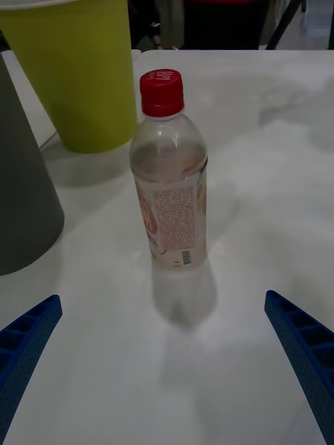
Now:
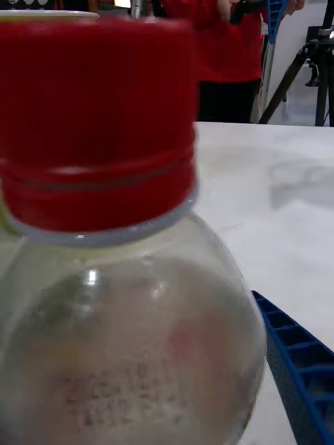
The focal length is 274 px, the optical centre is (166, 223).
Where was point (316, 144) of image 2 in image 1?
[309, 68]
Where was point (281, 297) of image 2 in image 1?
[255, 179]
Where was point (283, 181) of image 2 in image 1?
[272, 104]
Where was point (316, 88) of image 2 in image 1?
out of view
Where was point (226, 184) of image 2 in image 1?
[227, 108]
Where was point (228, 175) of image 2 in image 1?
[230, 101]
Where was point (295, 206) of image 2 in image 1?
[277, 123]
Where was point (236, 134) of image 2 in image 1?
[241, 61]
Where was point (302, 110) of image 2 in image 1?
[322, 20]
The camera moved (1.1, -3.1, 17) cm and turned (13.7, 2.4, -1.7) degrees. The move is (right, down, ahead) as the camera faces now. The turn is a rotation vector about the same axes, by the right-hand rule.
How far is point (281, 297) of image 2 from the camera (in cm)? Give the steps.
In image 1: (255, 179)
Lens distortion: small
With the camera's turn undone = (255, 179) rotated by (-13.7, -2.4, 1.7) degrees = (242, 248)
Parallax in y = 248 - 297 = -49 px
Pixels from centre = 248 - 223 = 25 px
Depth = (focal length * move down - pixels from centre * move ahead) / parallax = (274 * (-3.1) - 25 * 17) / (-49) = (-849.4 - 425) / (-49) = -1274.4 / (-49) = 26.0 cm
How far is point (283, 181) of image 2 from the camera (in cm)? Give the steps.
In image 1: (272, 104)
Lens distortion: small
With the camera's turn undone = (272, 104) rotated by (-13.7, -2.4, 1.7) degrees = (255, 180)
Parallax in x = 255 - 283 = -28 px
Pixels from centre = 255 - 166 = 89 px
Depth = (focal length * move right - pixels from centre * move ahead) / parallax = (274 * 1.1 - 89 * 17) / (-28) = (301.4 - 1513) / (-28) = -1211.6 / (-28) = 43.3 cm
